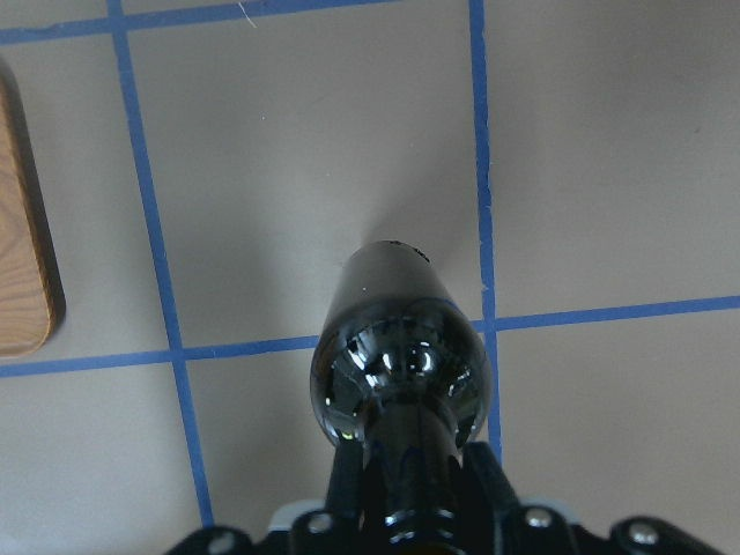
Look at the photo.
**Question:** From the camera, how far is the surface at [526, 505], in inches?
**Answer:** about 4.6 inches

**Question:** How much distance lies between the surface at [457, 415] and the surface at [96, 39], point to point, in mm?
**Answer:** about 346 millimetres

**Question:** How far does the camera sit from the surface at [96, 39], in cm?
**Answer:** about 36.4 centimetres

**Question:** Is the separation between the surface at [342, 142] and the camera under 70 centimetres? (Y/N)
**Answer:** Y

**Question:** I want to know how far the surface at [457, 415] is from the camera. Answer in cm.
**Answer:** about 20.4 centimetres

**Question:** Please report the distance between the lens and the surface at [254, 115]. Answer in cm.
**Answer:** about 37.6 centimetres

